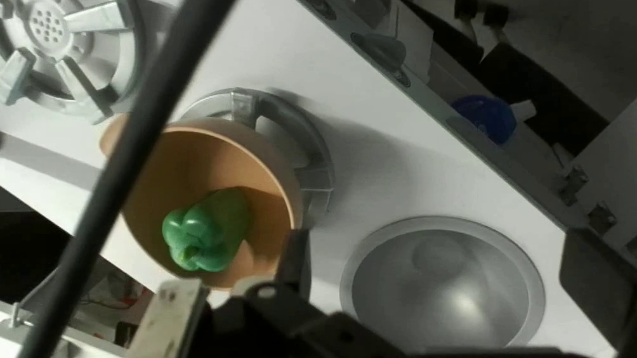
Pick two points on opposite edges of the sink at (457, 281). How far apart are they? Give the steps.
Actual size ≈ 15.7 cm
Edge pixels: (340, 287), (540, 278)
Size in the image = sqrt((540 - 340)^2 + (287 - 278)^2) = 200 px
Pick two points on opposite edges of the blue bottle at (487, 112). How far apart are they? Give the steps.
Actual size ≈ 7.2 cm
Edge pixels: (467, 95), (513, 133)
Size in the image = sqrt((513 - 467)^2 + (133 - 95)^2) = 60 px
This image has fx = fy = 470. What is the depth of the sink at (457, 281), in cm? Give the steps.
Depth = focal length * actual size / size in the image = 470 * 15.7 / 200 = 36.9 cm
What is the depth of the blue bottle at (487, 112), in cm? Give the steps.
Depth = focal length * actual size / size in the image = 470 * 7.2 / 60 = 56.4 cm
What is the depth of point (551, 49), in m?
1.134
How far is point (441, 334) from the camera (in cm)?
40.2
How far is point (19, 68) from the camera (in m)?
0.326
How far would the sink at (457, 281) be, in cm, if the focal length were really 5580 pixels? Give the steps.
Depth = focal length * actual size / size in the image = 5580 * 15.7 / 200 = 438.0 cm
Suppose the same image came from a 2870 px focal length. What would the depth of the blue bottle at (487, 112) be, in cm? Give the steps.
Depth = focal length * actual size / size in the image = 2870 * 7.2 / 60 = 344.4 cm
